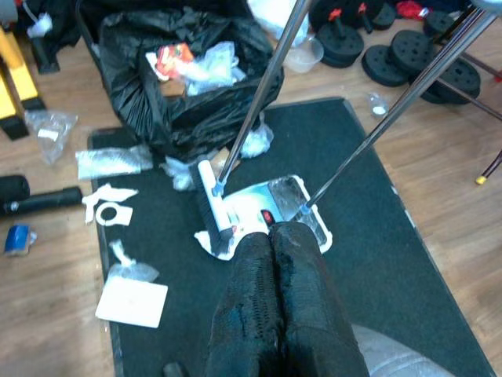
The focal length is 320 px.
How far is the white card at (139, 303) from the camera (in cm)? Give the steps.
Physical size ≈ 14.3 cm
Edge pixels: (101, 296), (162, 307)
Size in the image = sqrt((162 - 101)^2 + (307 - 296)^2) = 62 px
Distance = focal length * physical size / size in the image = 320 * 14.3 / 62 = 73.8 cm
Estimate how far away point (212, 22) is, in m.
0.946
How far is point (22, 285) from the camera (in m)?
0.733
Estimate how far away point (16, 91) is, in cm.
92.2
